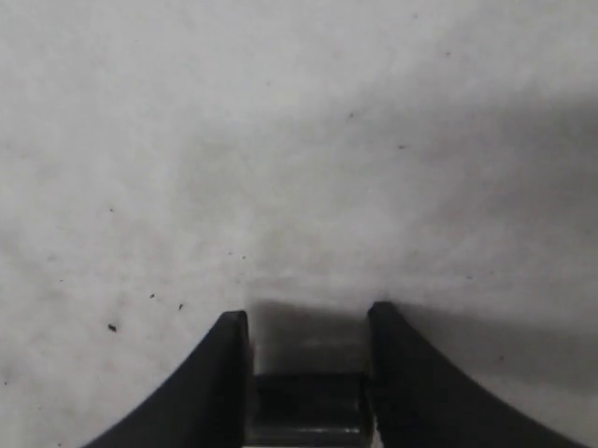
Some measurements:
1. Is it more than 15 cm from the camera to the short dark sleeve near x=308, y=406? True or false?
false
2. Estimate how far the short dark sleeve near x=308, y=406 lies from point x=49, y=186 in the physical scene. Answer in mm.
94 mm
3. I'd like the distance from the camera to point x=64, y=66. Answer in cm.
12.0 cm
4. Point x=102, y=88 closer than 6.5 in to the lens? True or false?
true
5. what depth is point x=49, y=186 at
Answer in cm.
13.2 cm
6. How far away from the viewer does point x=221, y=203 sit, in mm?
116 mm
